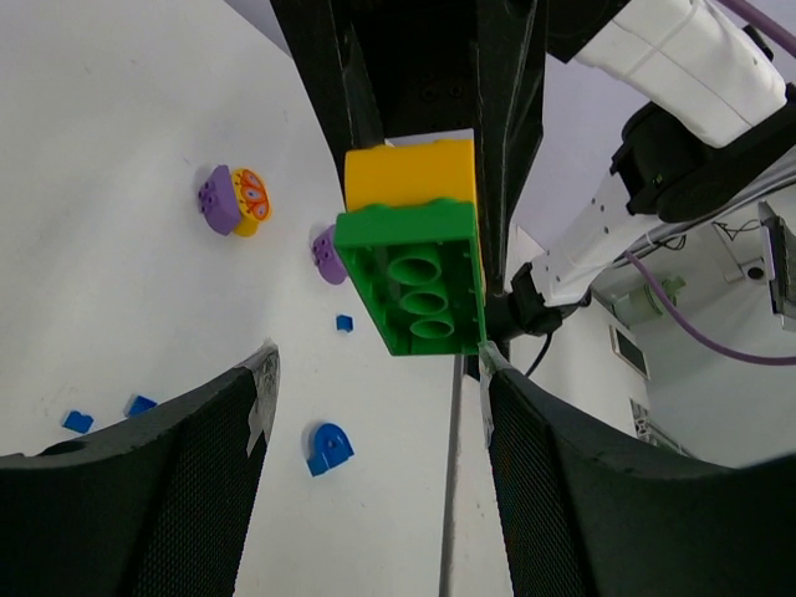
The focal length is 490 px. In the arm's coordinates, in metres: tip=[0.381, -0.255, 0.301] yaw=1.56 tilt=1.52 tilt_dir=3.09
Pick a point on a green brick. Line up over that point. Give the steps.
Green brick: pixel (416, 280)
Where the gripper would land: (377, 359)
Error right in the image ~ -0.014 m (as if seen from straight overhead; perspective puts the point's pixel right of the landing spot)
Error up in the image ~ 0.003 m
Image right, in the arm's axes = (cos(yaw), sin(yaw)) = (cos(1.56), sin(1.56)) = (0.011, 1.000)
Image up, in the arm's axes = (-sin(yaw), cos(yaw)) = (-1.000, 0.011)
Move = error right * image right + error up * image up = -0.014 * (0.011, 1.000) + 0.003 * (-1.000, 0.011) = (-0.003, -0.014) m
Target = tip + move = (0.381, -0.255) + (-0.003, -0.014) = (0.378, -0.269) m
Distance to move = sqrt((-0.003)**2 + (-0.014)**2) = 0.014 m
Lined up before the move (within 0.02 m)? 0.014 < 0.02, so yes
